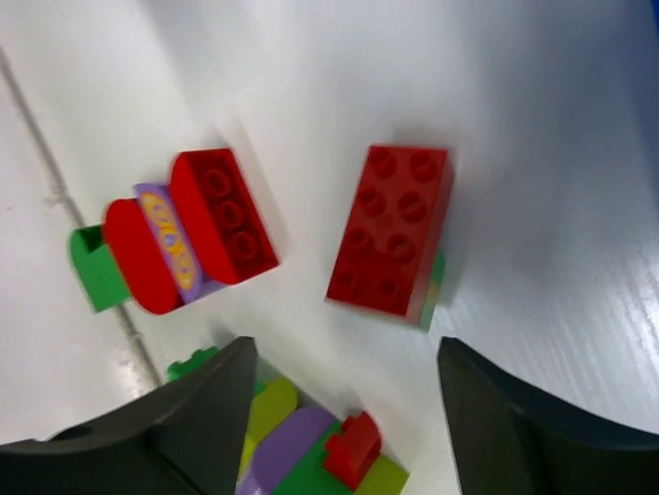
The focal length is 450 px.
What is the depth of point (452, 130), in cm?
17.5
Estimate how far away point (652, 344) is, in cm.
16.5
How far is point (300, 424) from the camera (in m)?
0.230
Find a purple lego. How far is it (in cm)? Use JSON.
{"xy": [193, 284], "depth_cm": 22.0}
